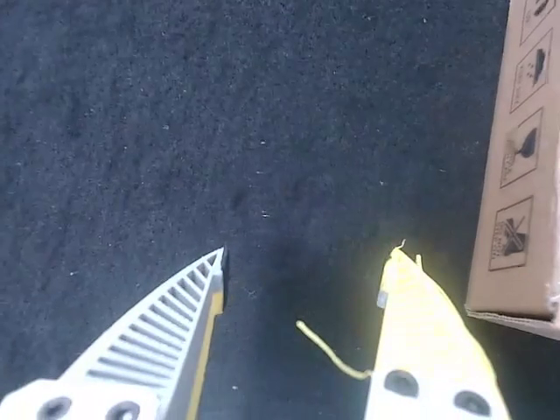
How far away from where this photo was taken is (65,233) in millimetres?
161

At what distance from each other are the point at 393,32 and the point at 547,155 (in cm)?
9.4

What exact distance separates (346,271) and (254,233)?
0.040m

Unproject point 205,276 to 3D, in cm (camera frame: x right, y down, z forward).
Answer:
(-2.0, 2.2, 12.1)

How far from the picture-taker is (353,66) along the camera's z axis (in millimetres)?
182

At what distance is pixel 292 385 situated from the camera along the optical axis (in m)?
0.147

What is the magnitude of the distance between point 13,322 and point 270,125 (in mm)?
129

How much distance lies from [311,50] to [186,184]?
8.5cm

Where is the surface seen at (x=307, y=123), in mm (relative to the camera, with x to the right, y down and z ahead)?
(16, -36, 174)

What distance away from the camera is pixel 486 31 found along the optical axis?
188 mm

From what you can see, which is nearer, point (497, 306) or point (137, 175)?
point (497, 306)

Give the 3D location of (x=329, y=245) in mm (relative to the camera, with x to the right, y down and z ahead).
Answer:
(24, 16, 160)

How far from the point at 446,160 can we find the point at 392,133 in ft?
0.083

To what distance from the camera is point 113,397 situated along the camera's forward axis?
7.2 centimetres

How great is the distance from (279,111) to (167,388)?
0.126 metres

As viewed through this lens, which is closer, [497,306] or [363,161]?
[497,306]

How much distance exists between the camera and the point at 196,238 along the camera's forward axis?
0.161 metres

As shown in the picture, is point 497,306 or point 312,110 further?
point 312,110

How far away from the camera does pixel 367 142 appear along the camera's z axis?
17.2 centimetres

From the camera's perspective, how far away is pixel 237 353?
15.0cm

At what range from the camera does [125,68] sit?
0.597 ft
